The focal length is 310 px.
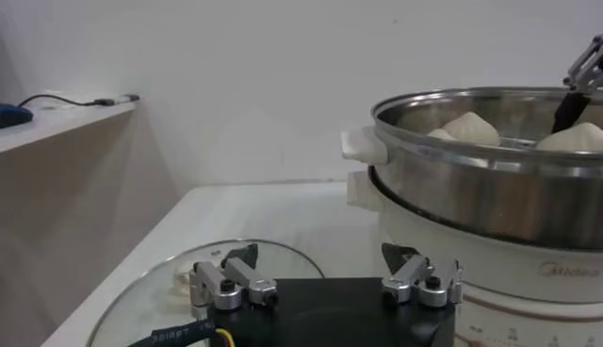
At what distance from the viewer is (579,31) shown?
55.4 centimetres

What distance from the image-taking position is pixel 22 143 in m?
0.44

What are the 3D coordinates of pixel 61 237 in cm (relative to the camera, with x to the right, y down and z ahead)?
(-67.1, 16.7, 84.7)

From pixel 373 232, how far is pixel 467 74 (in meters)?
0.36

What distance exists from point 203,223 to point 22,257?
71.4cm

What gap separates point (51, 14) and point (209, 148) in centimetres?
41.4

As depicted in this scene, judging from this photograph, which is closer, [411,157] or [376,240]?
[411,157]

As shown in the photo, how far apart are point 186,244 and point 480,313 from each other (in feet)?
1.43

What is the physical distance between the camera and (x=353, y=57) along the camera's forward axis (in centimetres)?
60.8

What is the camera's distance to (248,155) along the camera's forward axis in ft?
2.34

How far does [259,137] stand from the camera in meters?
0.69

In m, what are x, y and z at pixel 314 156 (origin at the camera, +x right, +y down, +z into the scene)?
(0.022, -0.046, 0.699)

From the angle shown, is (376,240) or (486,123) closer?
(486,123)

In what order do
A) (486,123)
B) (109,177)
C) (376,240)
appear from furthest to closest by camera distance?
(109,177) → (376,240) → (486,123)

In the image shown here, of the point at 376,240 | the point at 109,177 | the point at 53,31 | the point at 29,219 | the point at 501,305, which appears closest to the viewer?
the point at 501,305

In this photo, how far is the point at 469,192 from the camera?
0.24 meters

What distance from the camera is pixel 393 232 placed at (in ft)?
1.08

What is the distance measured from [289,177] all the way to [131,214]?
1.418ft

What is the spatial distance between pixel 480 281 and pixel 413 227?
70 mm

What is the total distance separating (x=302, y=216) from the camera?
58.1 centimetres

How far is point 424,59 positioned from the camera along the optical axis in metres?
0.60

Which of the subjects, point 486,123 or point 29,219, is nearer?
point 486,123

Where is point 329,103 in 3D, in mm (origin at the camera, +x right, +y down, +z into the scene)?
(52, -153, 650)
